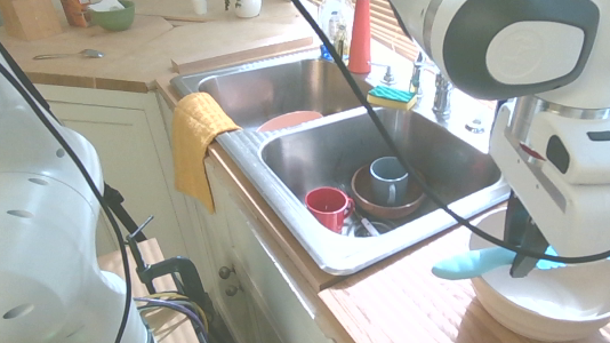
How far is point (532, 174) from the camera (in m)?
0.43
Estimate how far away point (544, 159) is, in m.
0.41
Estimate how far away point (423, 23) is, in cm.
35.8
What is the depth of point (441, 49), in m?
0.33
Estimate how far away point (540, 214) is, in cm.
42.1
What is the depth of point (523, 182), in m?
0.45
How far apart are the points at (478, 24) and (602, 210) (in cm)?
17.8
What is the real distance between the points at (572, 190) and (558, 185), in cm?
4.0
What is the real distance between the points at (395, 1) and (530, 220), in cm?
25.1
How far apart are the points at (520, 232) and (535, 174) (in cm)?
9.8
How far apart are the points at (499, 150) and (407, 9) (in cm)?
19.8
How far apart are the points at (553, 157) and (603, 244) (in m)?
0.08
